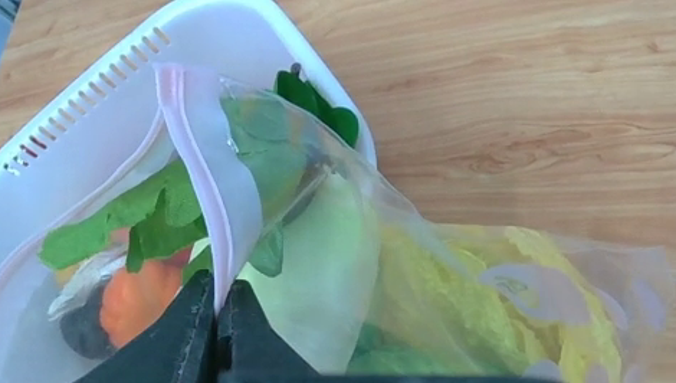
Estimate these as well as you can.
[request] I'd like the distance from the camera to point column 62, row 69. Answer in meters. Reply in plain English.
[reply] Point column 62, row 69 is at a depth of 0.770 meters.
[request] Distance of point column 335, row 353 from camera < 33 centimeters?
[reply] Yes.
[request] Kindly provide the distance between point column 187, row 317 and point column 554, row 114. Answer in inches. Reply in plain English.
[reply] A string stretched from point column 187, row 317 to point column 554, row 114 would measure 16.6 inches.
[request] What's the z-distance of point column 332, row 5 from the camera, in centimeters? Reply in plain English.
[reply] Measured from the camera, point column 332, row 5 is 62.0 centimeters away.
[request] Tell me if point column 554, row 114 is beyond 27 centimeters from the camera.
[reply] Yes.
